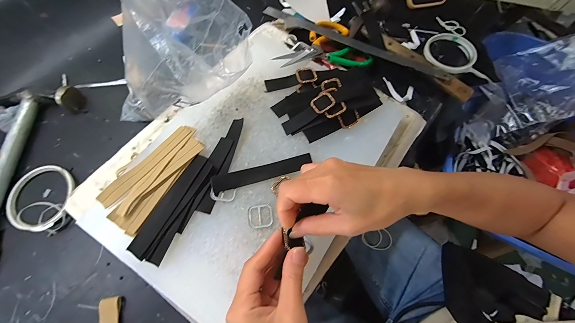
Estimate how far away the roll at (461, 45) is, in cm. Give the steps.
Opposite edges: (422, 53), (477, 53)
Physical size ≈ 9.8 cm
Size in the image = 477 - 422 = 55 px
Focal length ≈ 250 px
Distance from the camera = focal length × physical size / size in the image = 250 × 9.8 / 55 = 44.5 cm
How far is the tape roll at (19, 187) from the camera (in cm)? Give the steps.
Opposite edges: (7, 198), (69, 197)
Physical size ≈ 8.2 cm
Size in the image = √((69 - 7)² + (198 - 197)²) = 62 px
Distance from the camera = focal length × physical size / size in the image = 250 × 8.2 / 62 = 33.1 cm
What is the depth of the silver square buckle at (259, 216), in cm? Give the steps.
Opposite edges: (247, 216), (273, 216)
Physical size ≈ 3.1 cm
Size in the image = 273 - 247 = 26 px
Distance from the camera = focal length × physical size / size in the image = 250 × 3.1 / 26 = 29.8 cm
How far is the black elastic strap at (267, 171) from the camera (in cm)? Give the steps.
Opposite edges: (212, 186), (311, 157)
Physical size ≈ 13.0 cm
Size in the image = √((311 - 212)² + (186 - 157)²) = 103 px
Distance from the camera = focal length × physical size / size in the image = 250 × 13.0 / 103 = 31.6 cm
